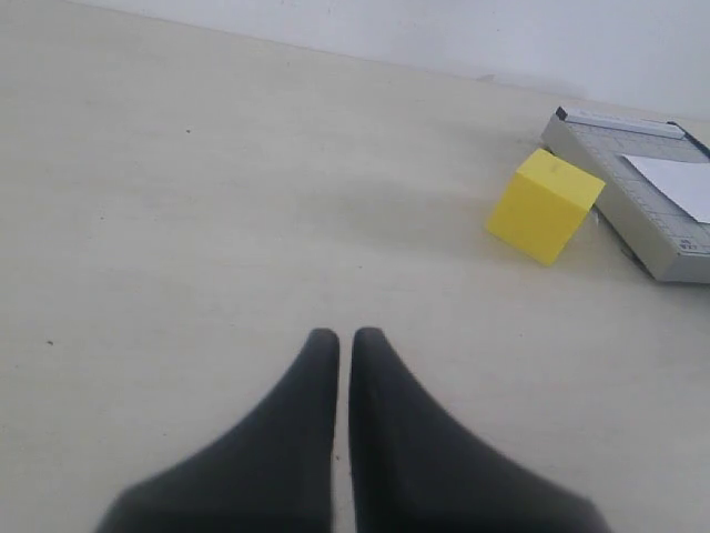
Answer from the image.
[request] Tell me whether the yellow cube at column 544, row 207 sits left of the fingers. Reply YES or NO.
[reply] NO
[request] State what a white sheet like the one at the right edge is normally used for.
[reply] Writing or printing on
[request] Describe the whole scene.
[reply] A pale, mostly empty tabletop has a yellow cube towards its right side, next to a flat grey device with a white sheet on it. A white wall runs along the top of the view. The two dark fingers of a gripper reach in from the bottom.
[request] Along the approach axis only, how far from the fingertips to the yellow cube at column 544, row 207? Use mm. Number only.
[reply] 297
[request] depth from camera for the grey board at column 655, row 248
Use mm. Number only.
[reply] 458
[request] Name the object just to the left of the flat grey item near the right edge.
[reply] It is a yellow cube.
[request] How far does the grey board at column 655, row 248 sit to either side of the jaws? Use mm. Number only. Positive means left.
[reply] -249
